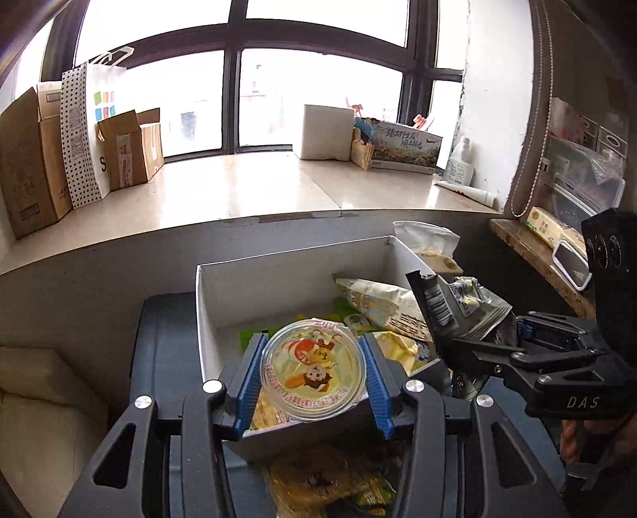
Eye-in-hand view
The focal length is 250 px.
Is the white box at (279, 275) more distant from the camera than 100 millimeters? Yes or no?
yes

In terms of depth, which comes first from the camera: pixel (247, 205) or pixel (483, 239)?
pixel (247, 205)

Depth of the round jelly cup at (313, 369) from the viewer?
100 millimeters

please estimate depth for pixel (494, 139)
513 millimeters

How far is pixel (322, 312) from where the picture was taken?
384 millimeters

Pixel (135, 230) — depth?
317 millimeters

how far away is pixel (303, 305) from the camera in this shot
375 millimeters

How long would a straight line from the round jelly cup at (313, 369) to the white box at (279, 275) be?
235 millimeters

